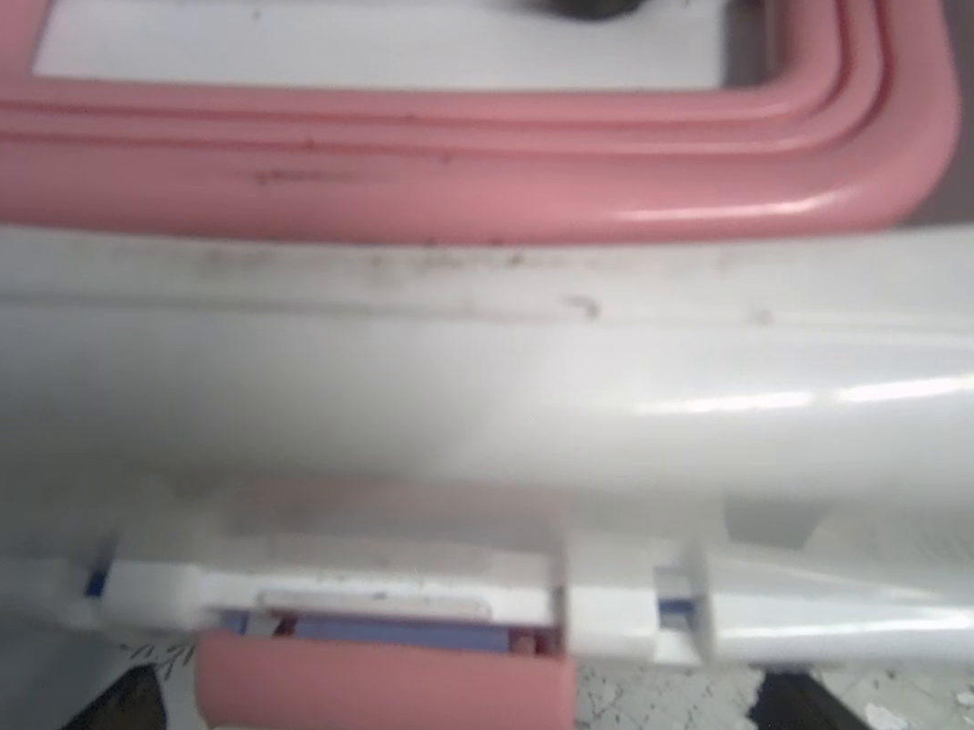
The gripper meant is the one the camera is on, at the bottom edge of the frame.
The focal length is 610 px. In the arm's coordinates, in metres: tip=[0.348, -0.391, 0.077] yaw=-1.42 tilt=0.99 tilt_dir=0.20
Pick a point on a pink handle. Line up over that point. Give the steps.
Pink handle: at (274, 683)
Spot straight below the gripper: (454, 703)
Error right in the image ≈ -0.022 m
Error up in the image ≈ 0.001 m
Image right, in the arm's axes = (cos(yaw), sin(yaw)) = (cos(-1.42), sin(-1.42)) = (0.150, -0.989)
Image up, in the arm's axes = (-sin(yaw), cos(yaw)) = (0.989, 0.150)
Move = error right · image right + error up · image up = -0.022 · (0.150, -0.989) + 0.001 · (0.989, 0.150) = (-0.002, 0.022) m
Goal = tip + move = (0.348, -0.391) + (-0.002, 0.022) = (0.346, -0.369) m
Distance to move = √((-0.002)² + 0.022²) = 0.022 m
Already lined up (within 0.02 m)? 0.022 ≥ 0.02, so no
